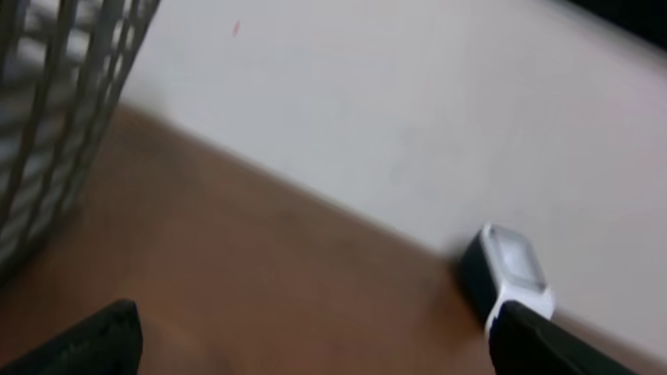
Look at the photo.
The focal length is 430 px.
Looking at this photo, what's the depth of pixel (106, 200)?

It's about 0.412 m away.

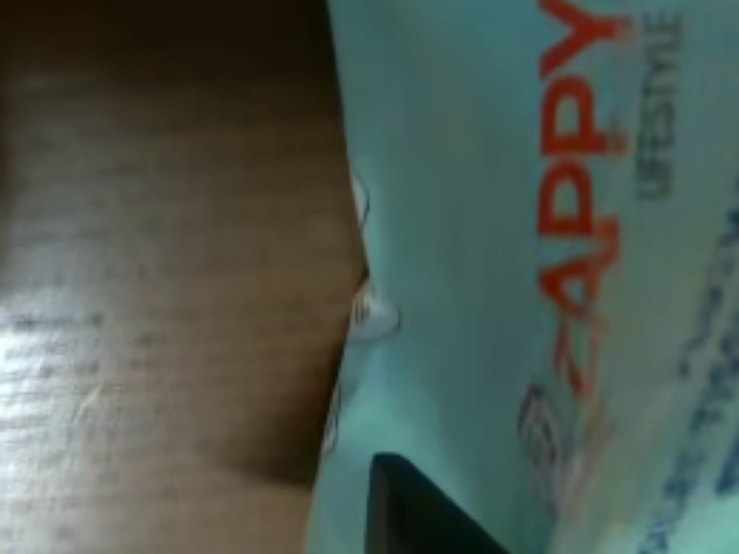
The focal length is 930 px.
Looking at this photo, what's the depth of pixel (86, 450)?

It's about 0.122 m away.

